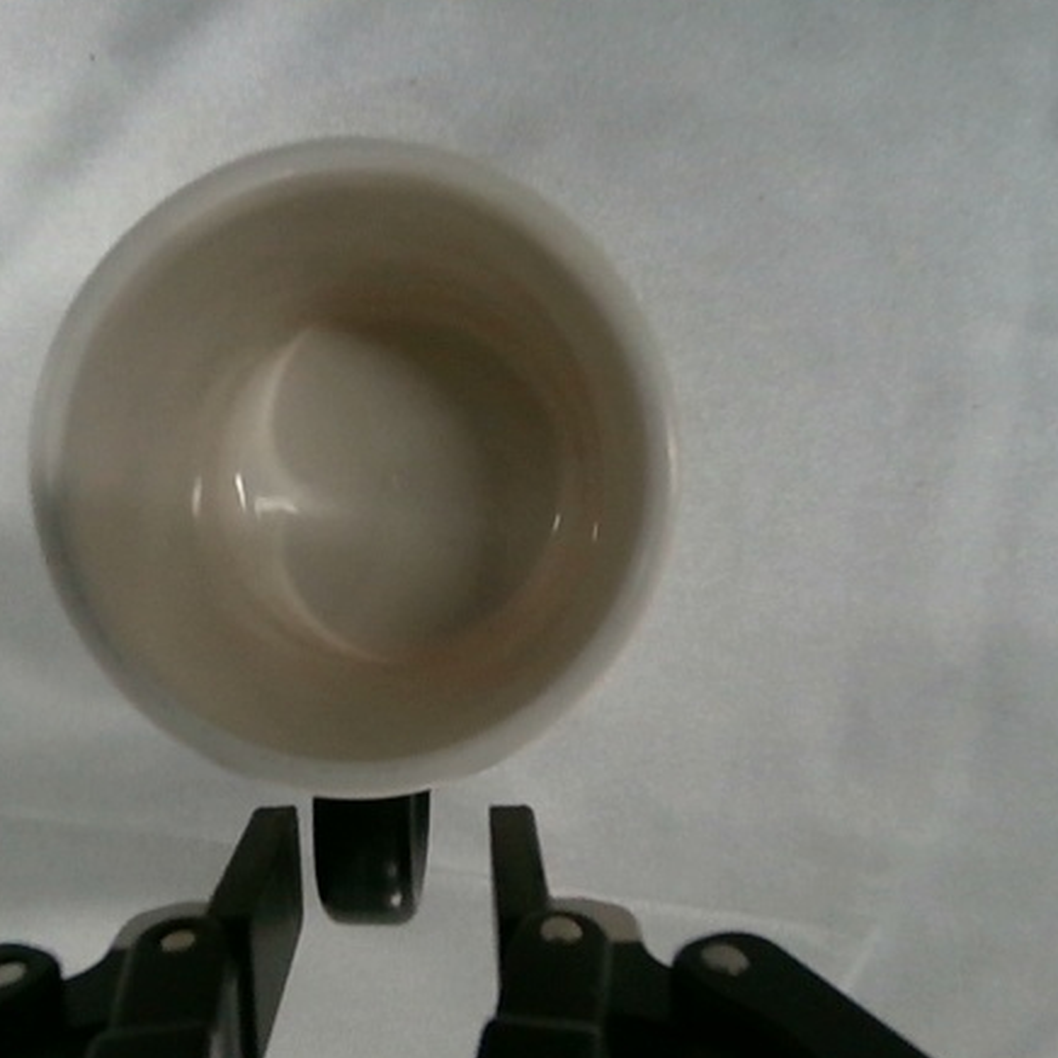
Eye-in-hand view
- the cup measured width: 10.7 centimetres.
